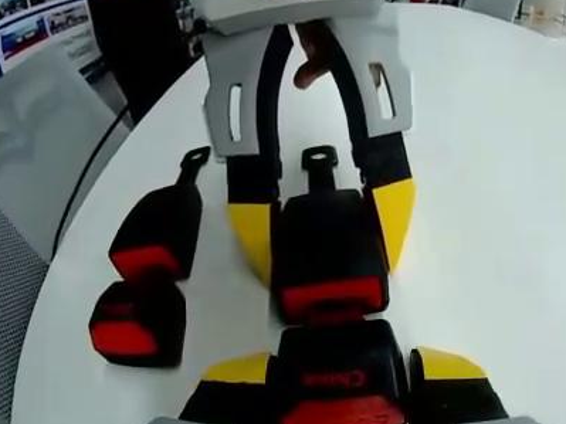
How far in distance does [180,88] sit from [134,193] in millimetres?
332

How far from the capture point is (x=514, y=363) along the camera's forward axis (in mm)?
96

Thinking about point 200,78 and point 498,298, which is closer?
point 498,298

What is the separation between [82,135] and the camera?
323 millimetres

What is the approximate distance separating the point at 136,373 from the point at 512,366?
19.5 centimetres

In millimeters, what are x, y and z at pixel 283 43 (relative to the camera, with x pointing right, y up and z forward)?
(-3, 83, 132)

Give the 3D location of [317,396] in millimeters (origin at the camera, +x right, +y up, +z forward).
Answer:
(10, -64, 90)

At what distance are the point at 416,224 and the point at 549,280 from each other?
0.305 feet

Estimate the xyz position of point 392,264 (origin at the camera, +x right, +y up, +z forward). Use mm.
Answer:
(57, -28, 148)

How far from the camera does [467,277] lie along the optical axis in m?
0.137

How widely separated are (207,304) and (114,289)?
56mm

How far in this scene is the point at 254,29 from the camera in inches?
4.49

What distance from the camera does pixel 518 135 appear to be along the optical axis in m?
0.223

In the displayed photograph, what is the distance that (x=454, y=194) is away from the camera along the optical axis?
18.3 cm

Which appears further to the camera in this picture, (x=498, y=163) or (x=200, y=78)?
(x=200, y=78)

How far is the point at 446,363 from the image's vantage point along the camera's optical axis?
0.082 metres

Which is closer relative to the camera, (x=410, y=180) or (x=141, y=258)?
(x=410, y=180)

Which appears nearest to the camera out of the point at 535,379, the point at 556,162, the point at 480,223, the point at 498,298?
the point at 535,379

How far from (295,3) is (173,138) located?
0.287 metres

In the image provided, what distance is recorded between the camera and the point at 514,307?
0.380 feet

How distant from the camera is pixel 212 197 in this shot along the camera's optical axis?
23.4 centimetres

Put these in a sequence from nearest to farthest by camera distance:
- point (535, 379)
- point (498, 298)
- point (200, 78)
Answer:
point (535, 379)
point (498, 298)
point (200, 78)

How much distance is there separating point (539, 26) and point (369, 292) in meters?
5.479
